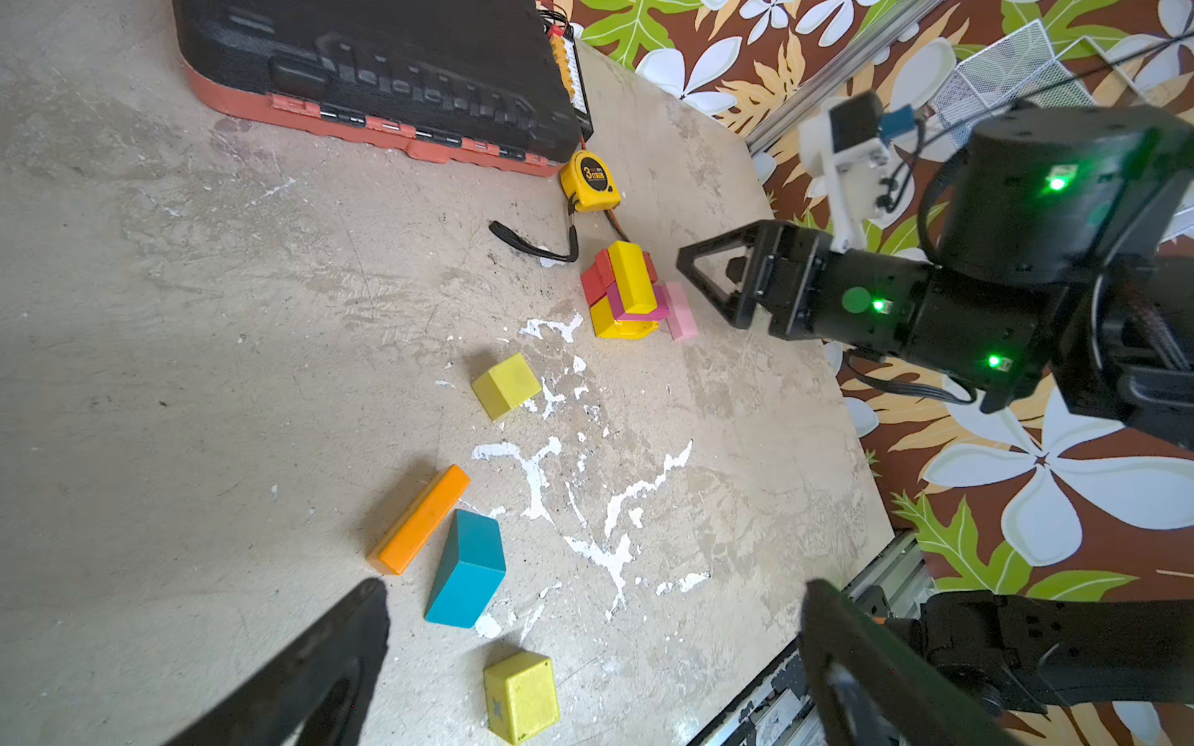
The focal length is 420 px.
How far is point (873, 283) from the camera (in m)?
0.25
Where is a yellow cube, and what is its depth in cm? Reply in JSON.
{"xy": [520, 694], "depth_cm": 22.4}
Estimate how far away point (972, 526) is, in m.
0.63
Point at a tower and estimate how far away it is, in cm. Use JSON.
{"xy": [623, 293], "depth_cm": 35.4}
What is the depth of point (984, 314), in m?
0.22
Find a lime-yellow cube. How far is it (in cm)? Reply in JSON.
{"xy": [508, 383], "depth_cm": 28.0}
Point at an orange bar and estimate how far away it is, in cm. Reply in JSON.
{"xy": [421, 520], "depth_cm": 22.2}
